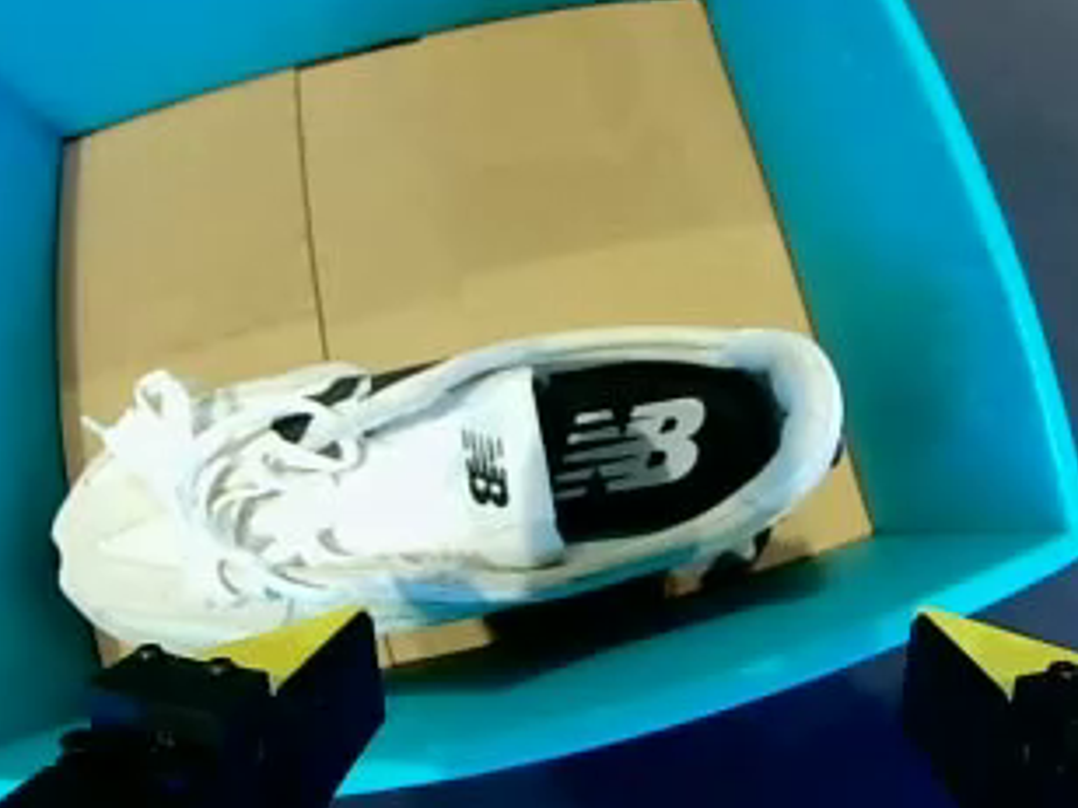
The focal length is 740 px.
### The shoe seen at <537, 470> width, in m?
Best guess: 0.068 m.

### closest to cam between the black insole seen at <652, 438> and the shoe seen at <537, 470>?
The shoe.

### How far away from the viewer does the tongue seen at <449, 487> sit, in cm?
It's about 19.0 cm away.

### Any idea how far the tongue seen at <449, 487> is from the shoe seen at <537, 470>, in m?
Looks like 0.025 m.

